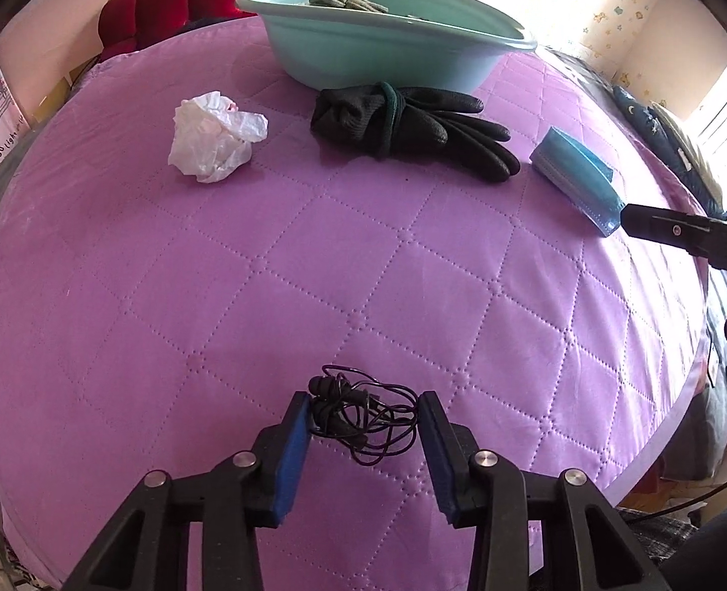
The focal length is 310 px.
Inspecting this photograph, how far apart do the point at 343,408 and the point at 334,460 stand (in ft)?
0.115

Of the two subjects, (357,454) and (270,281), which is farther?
(270,281)

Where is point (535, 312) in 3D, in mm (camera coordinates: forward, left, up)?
(167, -105, -9)

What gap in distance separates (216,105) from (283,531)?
218mm

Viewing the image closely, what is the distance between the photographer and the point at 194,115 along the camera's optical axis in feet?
0.435

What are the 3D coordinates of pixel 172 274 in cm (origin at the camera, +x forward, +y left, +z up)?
(14.8, 10.5, 1.3)

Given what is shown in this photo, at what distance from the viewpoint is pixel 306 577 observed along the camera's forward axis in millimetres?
99

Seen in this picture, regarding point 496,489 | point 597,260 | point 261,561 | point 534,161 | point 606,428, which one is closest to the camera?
point 496,489

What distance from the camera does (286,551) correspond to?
0.104 meters

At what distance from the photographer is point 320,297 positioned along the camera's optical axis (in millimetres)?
155

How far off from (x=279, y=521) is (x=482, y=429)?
4.51 inches

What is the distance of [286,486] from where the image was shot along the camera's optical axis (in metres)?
0.070

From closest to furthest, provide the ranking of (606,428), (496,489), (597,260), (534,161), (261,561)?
(496,489)
(261,561)
(606,428)
(597,260)
(534,161)

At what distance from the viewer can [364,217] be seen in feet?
0.583

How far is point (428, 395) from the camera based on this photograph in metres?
0.110

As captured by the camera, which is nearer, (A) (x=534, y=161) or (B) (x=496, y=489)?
(B) (x=496, y=489)

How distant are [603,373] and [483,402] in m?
0.100

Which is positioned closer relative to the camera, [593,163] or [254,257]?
[254,257]

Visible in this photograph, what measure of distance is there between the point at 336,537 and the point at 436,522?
0.049m

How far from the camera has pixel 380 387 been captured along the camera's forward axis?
5.56 inches

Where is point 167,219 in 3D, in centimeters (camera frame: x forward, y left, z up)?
(16.0, 12.1, 5.0)

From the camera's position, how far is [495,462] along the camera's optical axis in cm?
6.8

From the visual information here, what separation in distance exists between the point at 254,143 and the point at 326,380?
0.571ft
